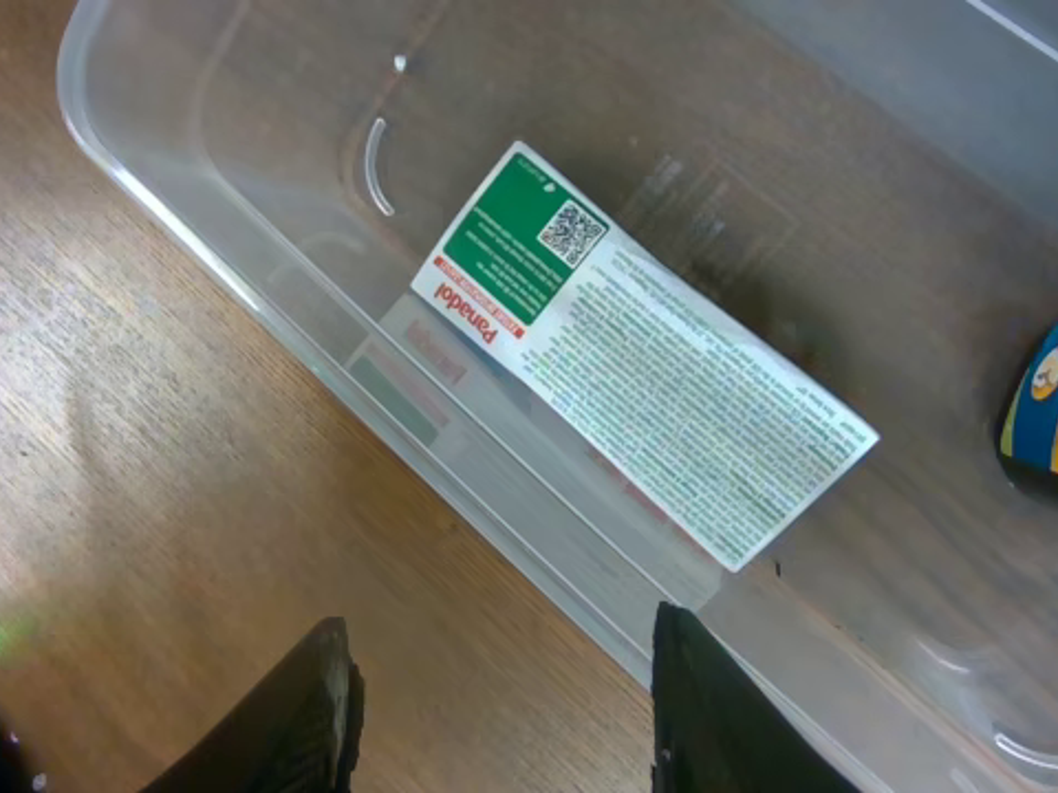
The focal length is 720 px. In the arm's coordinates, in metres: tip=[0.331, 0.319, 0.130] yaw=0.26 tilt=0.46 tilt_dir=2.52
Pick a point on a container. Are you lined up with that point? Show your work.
Container: pixel (779, 133)
Where the gripper would land: (548, 548)
Error right in the image ≈ 0.047 m
Error up in the image ≈ 0.100 m
Image right, in the arm's axes = (cos(yaw), sin(yaw)) = (cos(0.26), sin(0.26)) = (0.966, 0.257)
Image up, in the arm's axes = (-sin(yaw), cos(yaw)) = (-0.257, 0.966)
Move = error right × image right + error up × image up = 0.047 × (0.966, 0.257) + 0.100 × (-0.257, 0.966) = (0.020, 0.109) m
New position = tip + move = (0.331, 0.319) + (0.020, 0.109) = (0.351, 0.428) m
Length of the move = √(0.020² + 0.109²) = 0.111 m
Lined up (within 0.02 m)? 0.111 ≥ 0.02, so no
